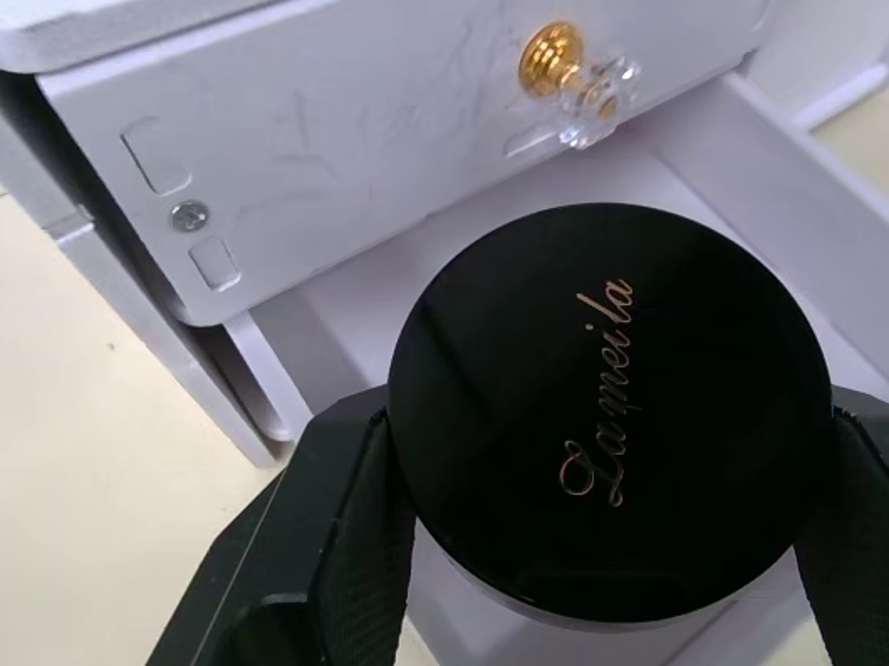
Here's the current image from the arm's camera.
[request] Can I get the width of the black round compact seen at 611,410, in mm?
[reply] 52 mm, roughly.
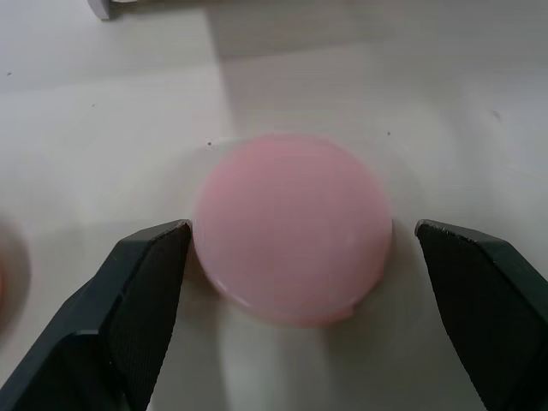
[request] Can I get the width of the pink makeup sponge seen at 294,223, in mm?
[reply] 54 mm, roughly.
